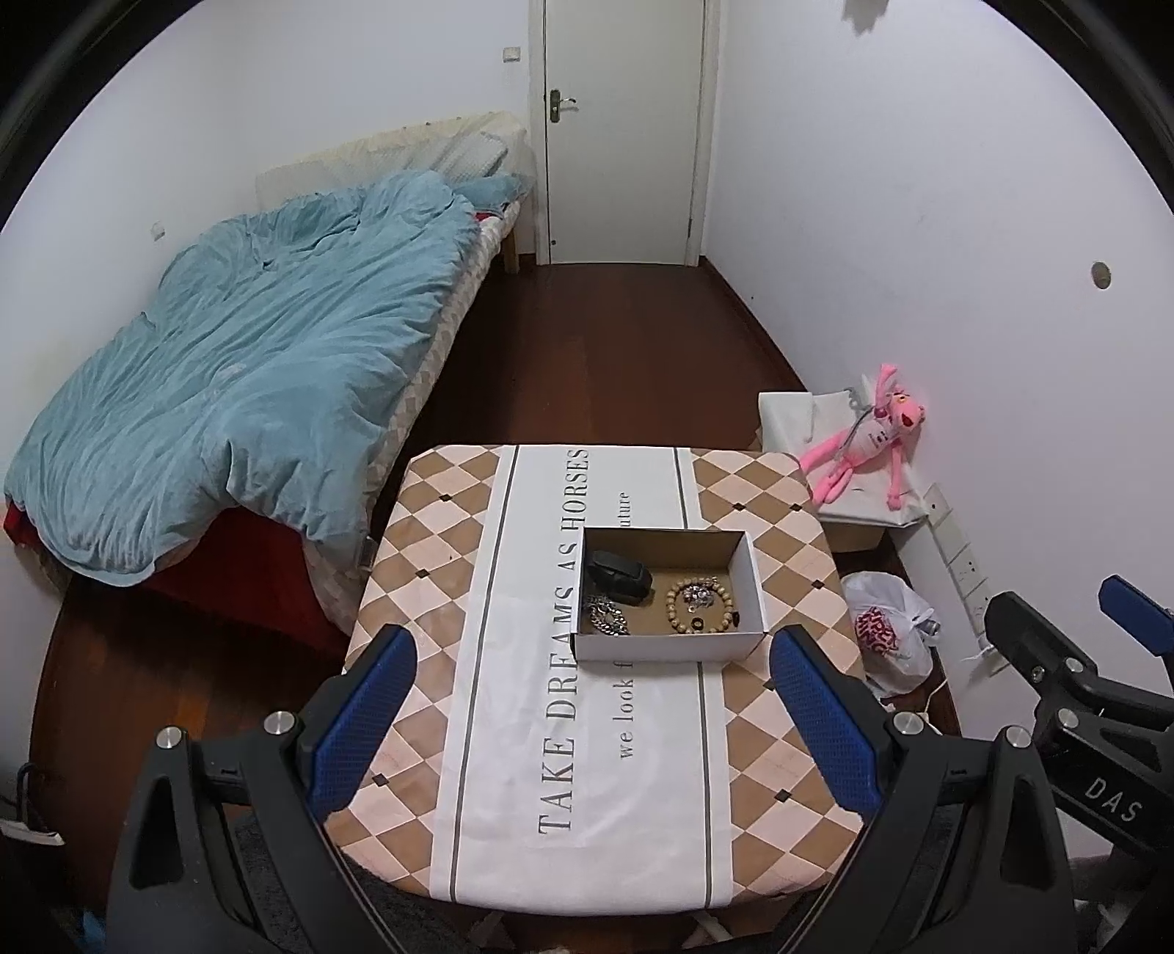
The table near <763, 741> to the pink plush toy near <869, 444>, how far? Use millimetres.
801 millimetres
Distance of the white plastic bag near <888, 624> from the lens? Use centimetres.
70.0 centimetres
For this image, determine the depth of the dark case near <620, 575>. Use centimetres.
44.6 centimetres
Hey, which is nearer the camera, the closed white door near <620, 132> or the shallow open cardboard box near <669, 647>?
The shallow open cardboard box
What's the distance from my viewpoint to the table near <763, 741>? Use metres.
0.367 metres
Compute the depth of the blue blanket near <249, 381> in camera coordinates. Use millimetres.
474 millimetres
